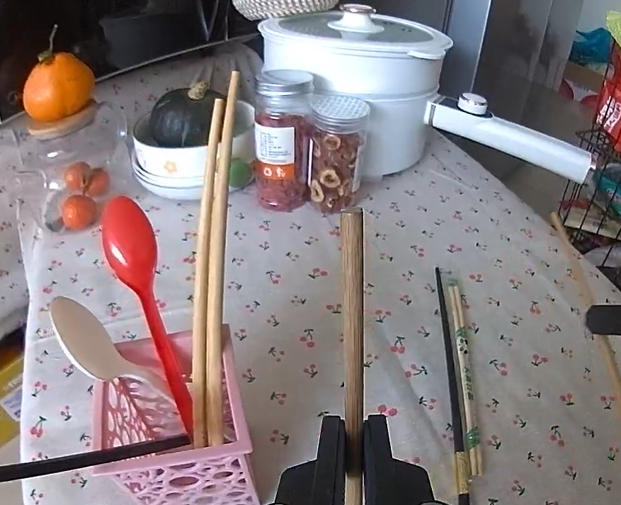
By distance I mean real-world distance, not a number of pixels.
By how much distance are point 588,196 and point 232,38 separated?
0.645 metres

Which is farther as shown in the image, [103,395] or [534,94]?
[534,94]

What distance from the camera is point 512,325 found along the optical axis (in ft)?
1.202

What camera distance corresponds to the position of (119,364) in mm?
210

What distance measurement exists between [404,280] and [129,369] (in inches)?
10.82

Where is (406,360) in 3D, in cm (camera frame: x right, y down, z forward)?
(7.7, 8.7, 33.6)

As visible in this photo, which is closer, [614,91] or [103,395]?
[103,395]

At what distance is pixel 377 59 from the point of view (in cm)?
42.5

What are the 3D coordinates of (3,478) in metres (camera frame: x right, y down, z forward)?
(-0.112, 0.072, 0.109)

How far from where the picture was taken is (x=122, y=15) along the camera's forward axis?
50.2 centimetres

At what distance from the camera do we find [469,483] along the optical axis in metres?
0.250

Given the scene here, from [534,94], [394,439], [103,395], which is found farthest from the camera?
[534,94]

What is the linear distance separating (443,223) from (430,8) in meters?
0.433

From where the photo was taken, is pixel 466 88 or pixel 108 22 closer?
pixel 108 22

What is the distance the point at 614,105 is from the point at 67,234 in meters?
0.715

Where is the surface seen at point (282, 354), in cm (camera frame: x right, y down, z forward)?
(-2.3, 8.1, 34.0)

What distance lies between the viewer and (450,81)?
701 mm

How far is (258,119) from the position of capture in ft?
1.417

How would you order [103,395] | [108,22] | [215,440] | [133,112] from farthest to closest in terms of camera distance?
[133,112]
[108,22]
[215,440]
[103,395]

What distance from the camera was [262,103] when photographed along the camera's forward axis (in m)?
0.419

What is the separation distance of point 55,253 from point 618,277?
0.765 metres

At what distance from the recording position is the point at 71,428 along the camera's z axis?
0.277 metres

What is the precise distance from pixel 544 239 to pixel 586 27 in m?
2.620
